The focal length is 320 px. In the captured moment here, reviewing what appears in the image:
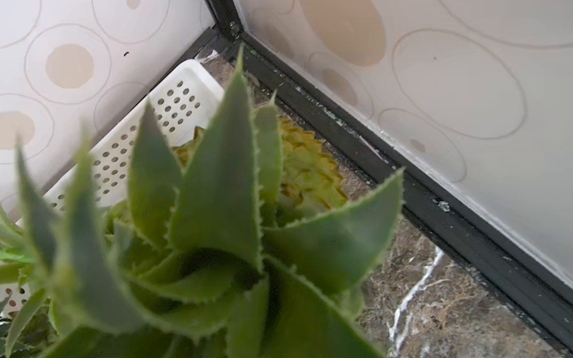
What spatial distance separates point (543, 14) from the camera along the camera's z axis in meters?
0.18

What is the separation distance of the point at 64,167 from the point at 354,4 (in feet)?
1.48

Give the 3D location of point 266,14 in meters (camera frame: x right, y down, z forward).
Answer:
(-0.029, -0.201, 0.414)

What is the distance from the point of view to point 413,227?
1.094ft

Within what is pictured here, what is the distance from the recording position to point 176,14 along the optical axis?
425 mm

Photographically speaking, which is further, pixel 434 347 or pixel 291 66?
pixel 291 66

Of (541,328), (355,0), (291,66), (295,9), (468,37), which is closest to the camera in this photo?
(468,37)

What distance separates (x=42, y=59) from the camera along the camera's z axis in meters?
0.33

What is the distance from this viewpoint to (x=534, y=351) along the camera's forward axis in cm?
29.8

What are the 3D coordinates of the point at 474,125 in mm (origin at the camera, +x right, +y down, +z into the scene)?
(146, -40, 285)

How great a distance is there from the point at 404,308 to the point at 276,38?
344mm

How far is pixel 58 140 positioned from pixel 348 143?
15.90 inches

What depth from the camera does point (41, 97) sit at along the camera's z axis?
354 millimetres

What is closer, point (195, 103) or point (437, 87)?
point (437, 87)

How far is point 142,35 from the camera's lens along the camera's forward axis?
1.330 feet

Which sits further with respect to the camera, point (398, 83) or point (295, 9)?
point (295, 9)

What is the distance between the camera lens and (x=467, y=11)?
0.690 ft

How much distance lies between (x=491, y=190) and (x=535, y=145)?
91 millimetres

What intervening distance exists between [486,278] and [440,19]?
221mm

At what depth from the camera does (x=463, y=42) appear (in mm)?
230

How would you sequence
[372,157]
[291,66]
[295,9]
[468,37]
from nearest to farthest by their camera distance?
[468,37]
[295,9]
[372,157]
[291,66]

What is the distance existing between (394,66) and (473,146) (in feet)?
0.30

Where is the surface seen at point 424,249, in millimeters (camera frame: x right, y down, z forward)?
(125, 61, 328)
